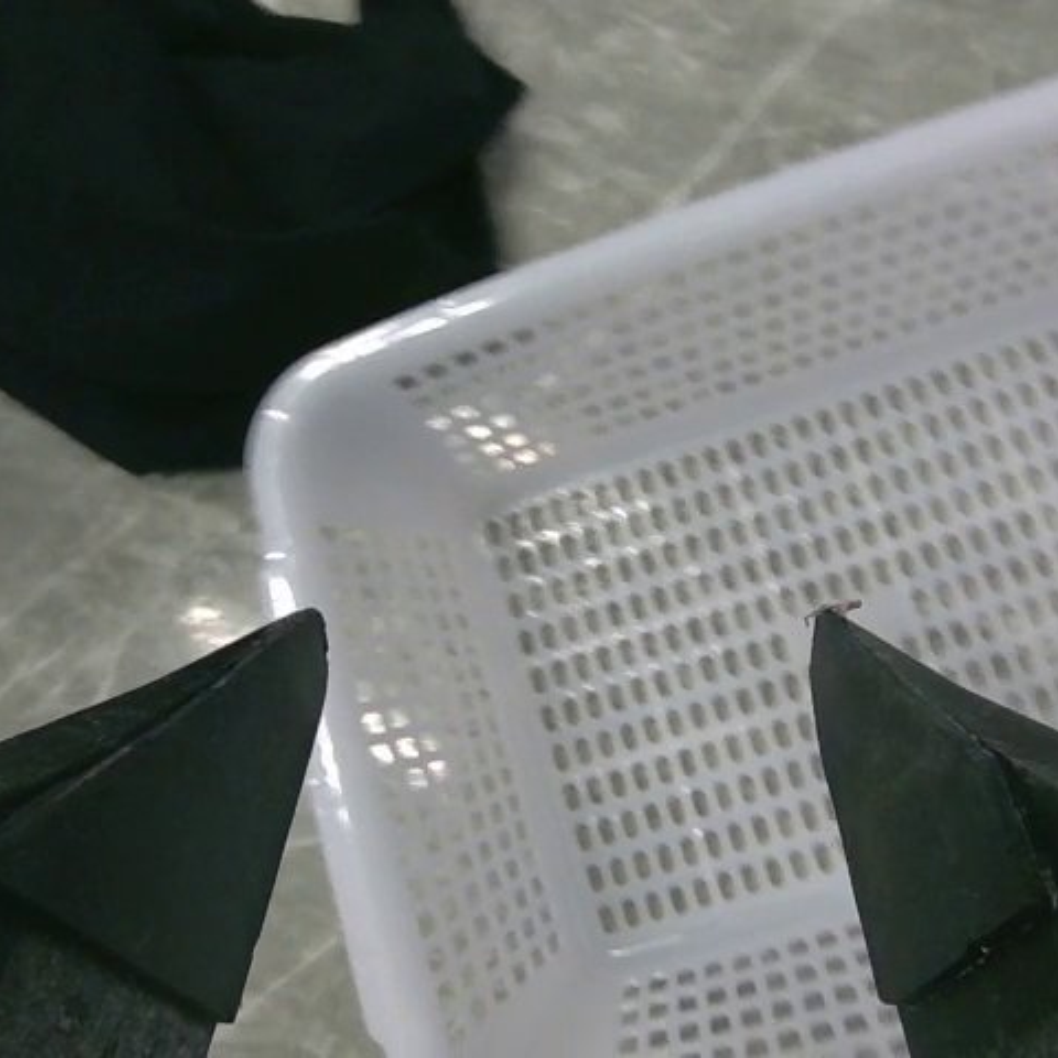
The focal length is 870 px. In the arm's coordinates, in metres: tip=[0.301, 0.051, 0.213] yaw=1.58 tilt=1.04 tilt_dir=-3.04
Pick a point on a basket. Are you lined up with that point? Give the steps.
Basket: pixel (946, 375)
Where the gripper would land if it went straight down: (660, 651)
Gap right in the picture ≈ 0.117 m
Gap up in the picture ≈ 0.110 m
Picture right, in the arm's axes = (cos(yaw), sin(yaw)) = (cos(1.58), sin(1.58)) = (-0.009, 1.000)
Picture up, in the arm's axes = (-sin(yaw), cos(yaw)) = (-1.000, -0.009)
Move = gap right × picture right + gap up × picture up = 0.117 × (-0.009, 1.000) + 0.110 × (-1.000, -0.009) = (-0.111, 0.116) m
Goal = tip + move = (0.301, 0.051) + (-0.111, 0.116) = (0.190, 0.167) m
Distance to move = √((-0.111)² + 0.116²) = 0.161 m
Lined up (within 0.02 m)? 0.161 ≥ 0.02, so no
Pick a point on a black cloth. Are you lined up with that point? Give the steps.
Black cloth: pixel (153, 199)
Where the gripper would land if it went straight down: (660, 651)
Gap right in the picture ≈ -0.175 m
Gap up in the picture ≈ 0.160 m
Picture right, in the arm's axes = (cos(yaw), sin(yaw)) = (cos(1.58), sin(1.58)) = (-0.009, 1.000)
Picture up, in the arm's axes = (-sin(yaw), cos(yaw)) = (-1.000, -0.009)
Move = gap right × picture right + gap up × picture up = -0.175 × (-0.009, 1.000) + 0.160 × (-1.000, -0.009) = (-0.158, -0.176) m
Goal = tip + move = (0.301, 0.051) + (-0.158, -0.176) = (0.143, -0.125) m
Distance to move = √((-0.158)² + (-0.176)²) = 0.237 m
Lined up (within 0.02 m)? 0.237 ≥ 0.02, so no
